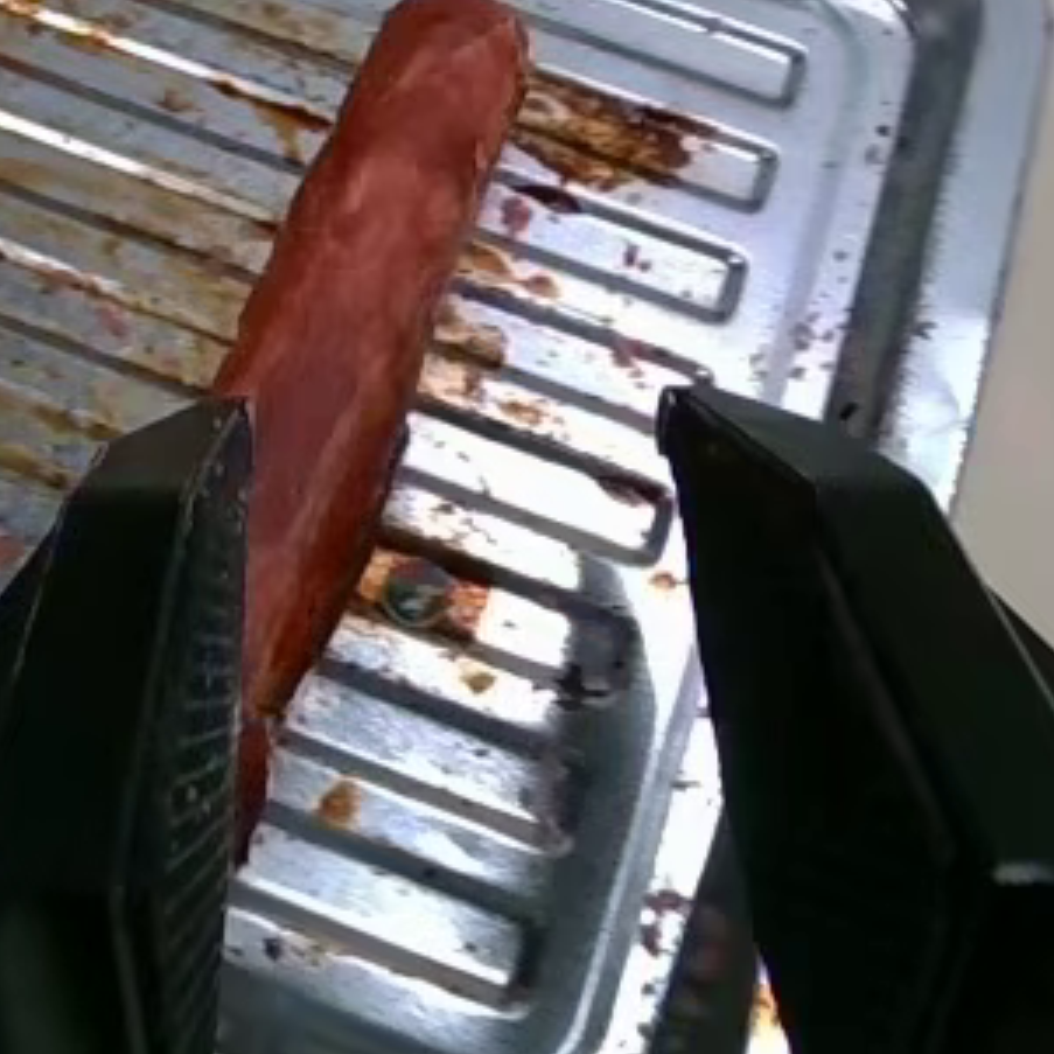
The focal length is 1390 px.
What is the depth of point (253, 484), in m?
0.125
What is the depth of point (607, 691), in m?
0.130
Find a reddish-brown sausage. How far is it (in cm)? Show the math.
Pixel: (327, 358)
Edge pixels: (222, 371), (402, 431)
Size in pixels = √((402 - 222)² + (431 - 371)²) = 190 px
Real size ≈ 1.8 cm
Distance = focal length × real size / size in pixels = 1390 × 1.8 / 190 = 13.2 cm
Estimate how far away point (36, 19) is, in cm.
15.9
